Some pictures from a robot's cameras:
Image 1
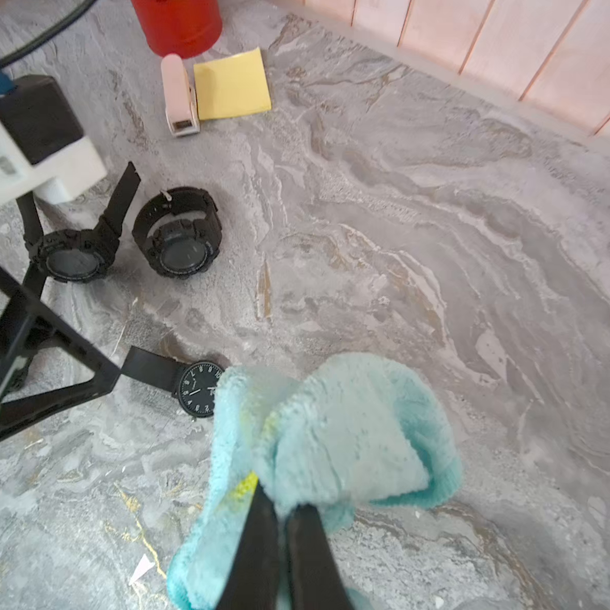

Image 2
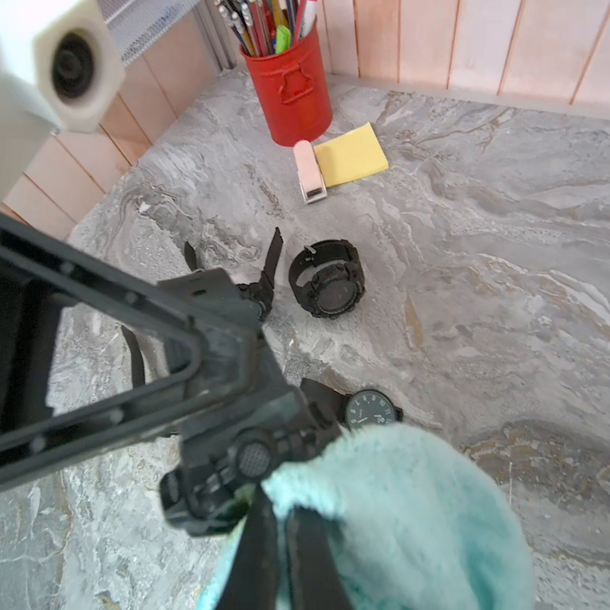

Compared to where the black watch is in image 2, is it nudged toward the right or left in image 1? left
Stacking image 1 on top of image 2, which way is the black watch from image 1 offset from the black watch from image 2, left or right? left
